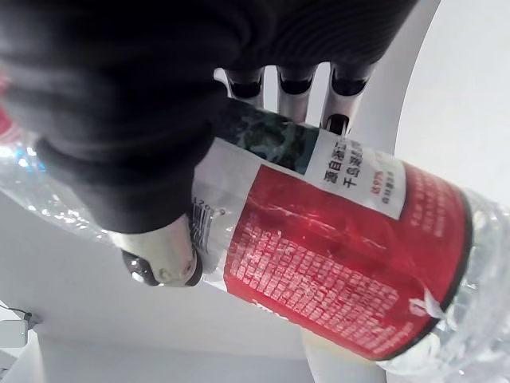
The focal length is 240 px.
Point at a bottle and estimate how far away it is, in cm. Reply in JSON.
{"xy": [346, 241], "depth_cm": 8.2}
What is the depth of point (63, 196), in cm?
9.9
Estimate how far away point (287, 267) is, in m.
0.087
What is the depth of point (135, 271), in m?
0.083
